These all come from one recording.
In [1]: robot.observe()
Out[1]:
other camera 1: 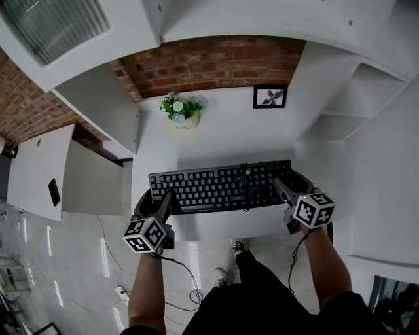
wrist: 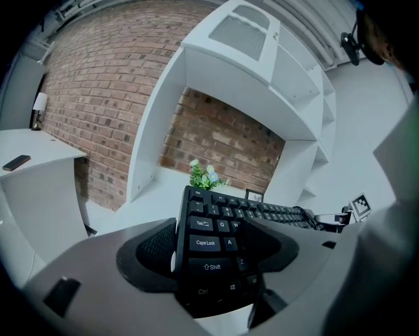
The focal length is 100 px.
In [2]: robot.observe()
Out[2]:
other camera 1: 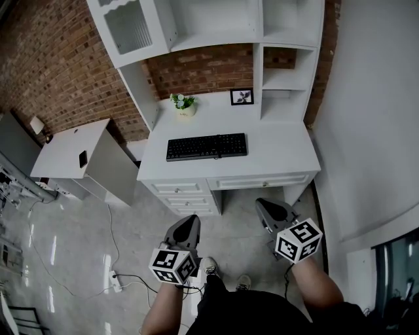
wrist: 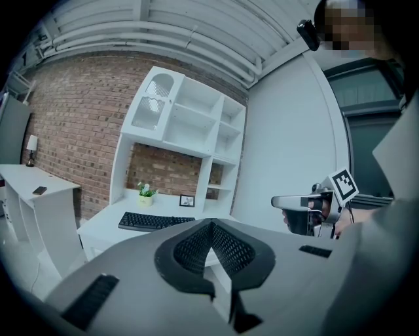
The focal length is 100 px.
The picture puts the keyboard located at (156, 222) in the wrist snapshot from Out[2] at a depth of 460 mm.
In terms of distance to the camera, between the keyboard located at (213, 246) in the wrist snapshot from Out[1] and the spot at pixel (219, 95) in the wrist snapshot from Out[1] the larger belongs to the spot at pixel (219, 95) in the wrist snapshot from Out[1].
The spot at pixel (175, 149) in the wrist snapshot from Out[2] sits 855 mm from the camera.
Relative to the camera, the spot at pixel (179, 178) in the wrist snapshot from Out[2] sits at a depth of 1004 mm.
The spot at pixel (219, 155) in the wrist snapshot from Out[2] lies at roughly 835 mm from the camera.
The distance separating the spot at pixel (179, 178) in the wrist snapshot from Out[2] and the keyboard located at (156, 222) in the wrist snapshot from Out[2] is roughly 578 mm.
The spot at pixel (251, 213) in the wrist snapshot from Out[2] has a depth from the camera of 1071 mm.
